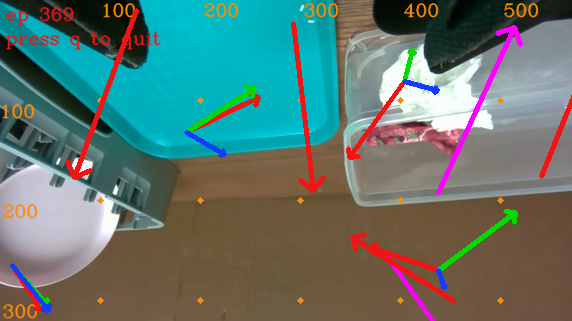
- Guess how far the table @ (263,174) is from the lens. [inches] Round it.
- 21 in.
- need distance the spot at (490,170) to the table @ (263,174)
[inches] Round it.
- I get 14 in.
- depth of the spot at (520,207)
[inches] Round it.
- 22 in or so.
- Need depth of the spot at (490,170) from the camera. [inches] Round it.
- Somewhere near 14 in.
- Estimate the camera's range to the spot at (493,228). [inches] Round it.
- About 21 in from the camera.
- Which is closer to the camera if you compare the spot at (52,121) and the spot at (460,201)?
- That would be the spot at (52,121).
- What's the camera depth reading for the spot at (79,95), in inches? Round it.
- Around 13 in.
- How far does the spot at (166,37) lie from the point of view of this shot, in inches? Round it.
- It's 11 in away.
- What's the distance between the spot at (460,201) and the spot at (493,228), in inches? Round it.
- roughly 3 in
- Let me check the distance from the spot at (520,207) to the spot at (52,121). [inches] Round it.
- About 30 in apart.
